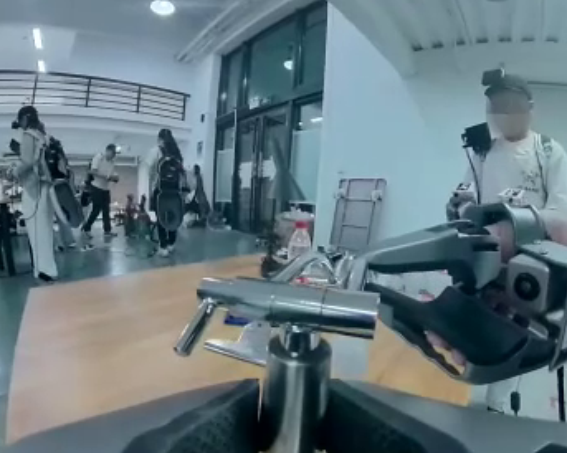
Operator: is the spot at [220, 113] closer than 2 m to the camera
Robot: nope
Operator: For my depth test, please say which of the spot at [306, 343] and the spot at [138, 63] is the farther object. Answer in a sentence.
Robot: The spot at [138, 63] sits farther back.
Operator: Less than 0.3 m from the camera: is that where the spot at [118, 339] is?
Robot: nope
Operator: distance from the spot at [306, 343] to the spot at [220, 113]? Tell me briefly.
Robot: Straight line: 6.10 m.
